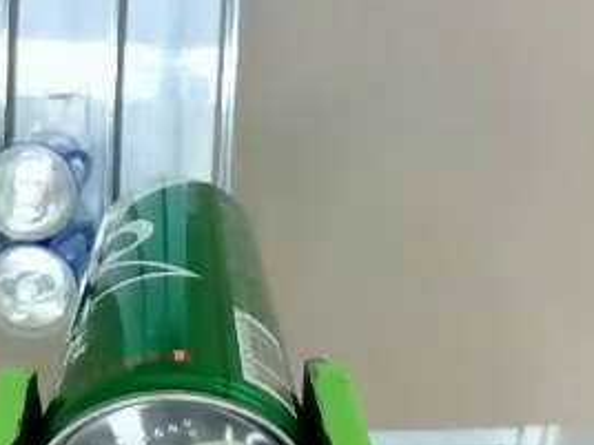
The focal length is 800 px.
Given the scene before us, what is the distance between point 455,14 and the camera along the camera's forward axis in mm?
572

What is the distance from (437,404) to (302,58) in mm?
294

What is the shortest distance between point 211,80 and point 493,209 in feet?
0.771

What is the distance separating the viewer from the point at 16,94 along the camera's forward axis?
1.731 ft

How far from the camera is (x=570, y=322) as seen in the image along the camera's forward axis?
0.642 metres

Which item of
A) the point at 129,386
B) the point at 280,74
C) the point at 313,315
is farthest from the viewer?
the point at 313,315

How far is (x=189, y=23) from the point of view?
536mm

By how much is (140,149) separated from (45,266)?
0.150m

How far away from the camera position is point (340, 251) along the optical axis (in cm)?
59.6

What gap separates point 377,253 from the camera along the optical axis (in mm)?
601

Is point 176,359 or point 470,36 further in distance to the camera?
point 470,36

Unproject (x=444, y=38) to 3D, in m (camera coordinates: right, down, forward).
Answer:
(0.110, -0.132, 0.574)

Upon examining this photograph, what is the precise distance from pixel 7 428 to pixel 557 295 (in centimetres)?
57.6

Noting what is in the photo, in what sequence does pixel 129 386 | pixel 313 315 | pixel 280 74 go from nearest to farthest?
pixel 129 386 < pixel 280 74 < pixel 313 315

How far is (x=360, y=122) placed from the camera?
577 millimetres

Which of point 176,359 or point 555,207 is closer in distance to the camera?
point 176,359

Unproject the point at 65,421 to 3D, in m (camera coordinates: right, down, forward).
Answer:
(-0.034, 0.030, 0.115)

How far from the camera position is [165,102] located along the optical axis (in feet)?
1.786

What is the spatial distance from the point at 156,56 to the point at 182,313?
1.391 ft

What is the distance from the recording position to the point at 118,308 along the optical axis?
0.146 metres

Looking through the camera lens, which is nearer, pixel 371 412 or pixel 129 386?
pixel 129 386

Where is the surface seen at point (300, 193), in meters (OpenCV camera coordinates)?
(0.003, -0.020, 0.582)

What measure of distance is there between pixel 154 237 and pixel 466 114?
44.8 centimetres
